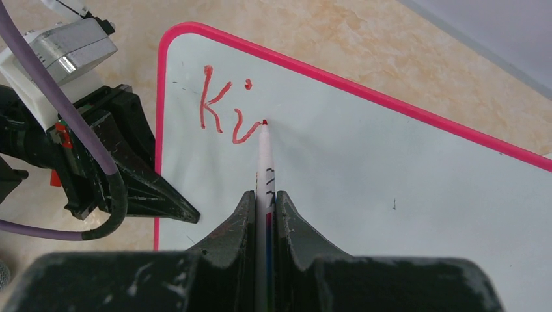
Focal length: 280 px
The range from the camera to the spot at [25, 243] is 0.356 m.
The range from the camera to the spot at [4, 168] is 0.247 m.
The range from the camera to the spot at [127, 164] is 0.221 m.
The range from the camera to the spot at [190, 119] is 0.200 m.
